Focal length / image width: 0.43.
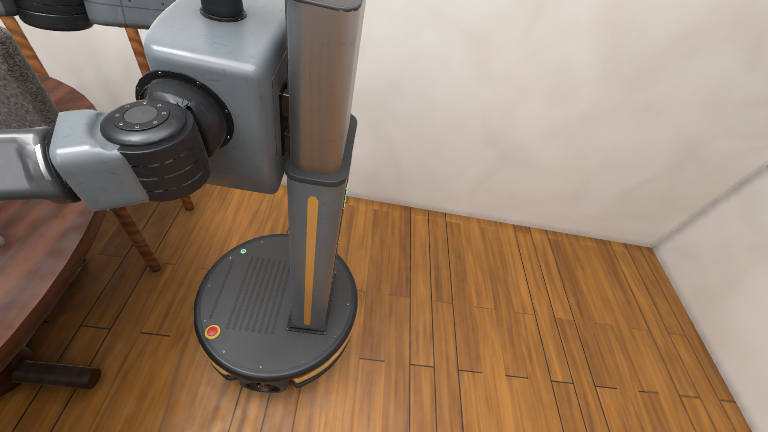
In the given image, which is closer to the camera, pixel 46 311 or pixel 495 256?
pixel 46 311

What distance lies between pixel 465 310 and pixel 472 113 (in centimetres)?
94.6

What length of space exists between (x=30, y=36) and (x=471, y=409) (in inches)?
93.25

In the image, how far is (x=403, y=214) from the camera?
79.57 inches

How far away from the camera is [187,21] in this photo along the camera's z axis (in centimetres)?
50.7

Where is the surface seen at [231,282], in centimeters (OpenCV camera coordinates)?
(-57.4, 25.0, 129.0)

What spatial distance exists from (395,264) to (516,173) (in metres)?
0.804

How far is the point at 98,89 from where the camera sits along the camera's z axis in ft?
5.156

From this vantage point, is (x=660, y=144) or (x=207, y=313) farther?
(x=660, y=144)

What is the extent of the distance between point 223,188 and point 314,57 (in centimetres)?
160.8

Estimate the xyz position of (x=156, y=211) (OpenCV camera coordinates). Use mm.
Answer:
(-1140, -23, 1718)

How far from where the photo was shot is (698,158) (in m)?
1.687

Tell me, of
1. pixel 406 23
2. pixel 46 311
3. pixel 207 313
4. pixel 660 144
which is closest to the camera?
pixel 46 311

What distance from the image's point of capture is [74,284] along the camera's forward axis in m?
1.427

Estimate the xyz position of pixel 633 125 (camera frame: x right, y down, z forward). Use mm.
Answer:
(1140, -414, 1566)

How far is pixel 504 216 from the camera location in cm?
209.3

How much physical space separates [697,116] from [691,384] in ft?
4.205

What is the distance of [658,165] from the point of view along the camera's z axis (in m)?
1.733

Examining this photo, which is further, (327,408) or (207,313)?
(327,408)

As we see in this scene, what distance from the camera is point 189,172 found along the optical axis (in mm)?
458

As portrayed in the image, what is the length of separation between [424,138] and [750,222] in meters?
1.700

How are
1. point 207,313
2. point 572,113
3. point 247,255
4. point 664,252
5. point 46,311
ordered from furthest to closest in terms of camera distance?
point 664,252 → point 572,113 → point 247,255 → point 207,313 → point 46,311

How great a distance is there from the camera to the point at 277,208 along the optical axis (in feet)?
6.146
